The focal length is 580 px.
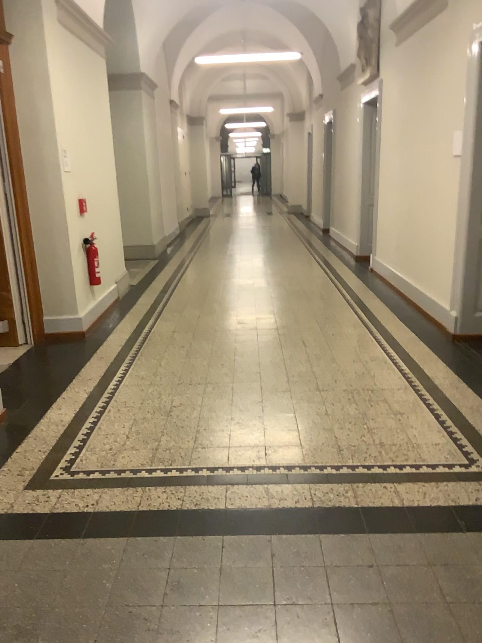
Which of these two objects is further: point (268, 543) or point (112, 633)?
point (268, 543)

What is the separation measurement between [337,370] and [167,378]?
128 centimetres

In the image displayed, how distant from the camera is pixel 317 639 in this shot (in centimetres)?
191

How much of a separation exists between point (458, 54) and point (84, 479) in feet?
14.1

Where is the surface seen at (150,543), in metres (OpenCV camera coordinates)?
(-0.38, 0.93, 2.42)

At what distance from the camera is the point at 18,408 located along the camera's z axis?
3.77 meters

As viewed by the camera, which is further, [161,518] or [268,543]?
[161,518]

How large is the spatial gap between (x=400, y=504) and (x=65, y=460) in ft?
5.73

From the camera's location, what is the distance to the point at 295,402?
3818mm

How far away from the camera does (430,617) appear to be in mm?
1979

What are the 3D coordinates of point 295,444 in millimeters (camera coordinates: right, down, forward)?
(308, 687, 3257)

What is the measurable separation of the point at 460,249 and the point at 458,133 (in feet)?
3.04

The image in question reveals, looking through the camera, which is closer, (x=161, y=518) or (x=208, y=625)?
(x=208, y=625)

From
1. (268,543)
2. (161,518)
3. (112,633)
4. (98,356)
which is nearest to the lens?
(112,633)

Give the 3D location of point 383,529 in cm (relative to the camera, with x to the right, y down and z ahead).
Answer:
(61, 89, 248)

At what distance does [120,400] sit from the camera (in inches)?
154

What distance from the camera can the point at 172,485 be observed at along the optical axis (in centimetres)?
286

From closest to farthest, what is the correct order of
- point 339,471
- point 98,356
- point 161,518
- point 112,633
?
1. point 112,633
2. point 161,518
3. point 339,471
4. point 98,356

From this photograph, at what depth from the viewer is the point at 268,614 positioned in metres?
2.01

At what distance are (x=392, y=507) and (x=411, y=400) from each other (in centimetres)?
131

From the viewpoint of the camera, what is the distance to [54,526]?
254 centimetres

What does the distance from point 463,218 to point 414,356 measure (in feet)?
3.72

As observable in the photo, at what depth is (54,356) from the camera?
4811mm
